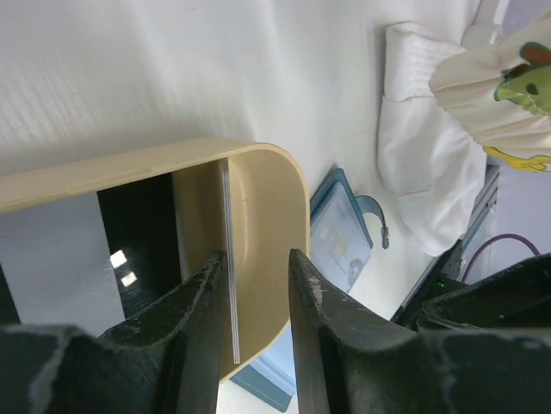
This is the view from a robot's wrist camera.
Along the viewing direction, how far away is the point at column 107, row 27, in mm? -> 135 mm.
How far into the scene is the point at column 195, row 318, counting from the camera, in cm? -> 7.9 cm.
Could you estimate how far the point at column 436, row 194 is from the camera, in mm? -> 330 mm.
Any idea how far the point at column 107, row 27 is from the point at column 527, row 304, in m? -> 0.252 m.
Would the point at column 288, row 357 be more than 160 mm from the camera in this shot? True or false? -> True.
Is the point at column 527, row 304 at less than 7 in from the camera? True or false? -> False.
